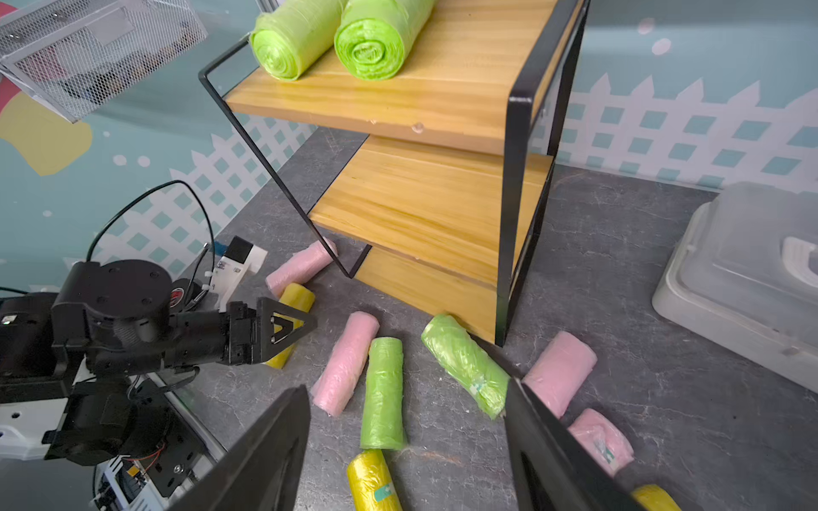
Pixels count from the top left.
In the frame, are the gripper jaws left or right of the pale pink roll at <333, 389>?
Right.
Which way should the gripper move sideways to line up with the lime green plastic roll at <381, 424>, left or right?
Left.
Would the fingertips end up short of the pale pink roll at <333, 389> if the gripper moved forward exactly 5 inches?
Yes.
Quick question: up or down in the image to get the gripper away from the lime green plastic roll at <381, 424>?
Up.
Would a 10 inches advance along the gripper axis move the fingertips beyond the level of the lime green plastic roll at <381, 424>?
Yes.
